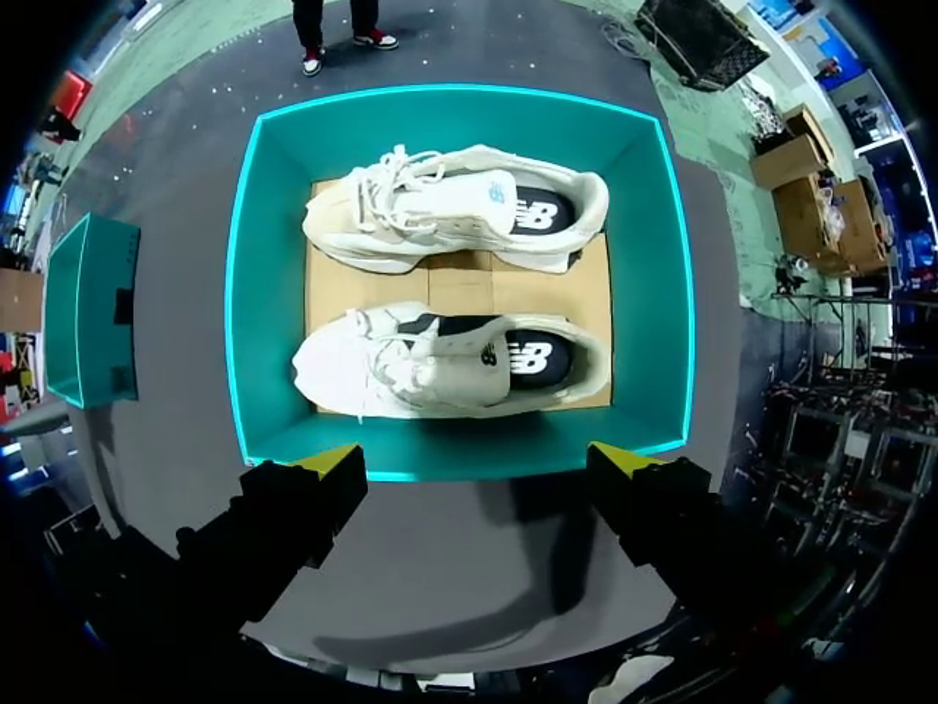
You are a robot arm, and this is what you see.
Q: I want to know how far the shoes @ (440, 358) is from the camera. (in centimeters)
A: 23.6 centimeters.
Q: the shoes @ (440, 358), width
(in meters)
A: 0.084 meters.
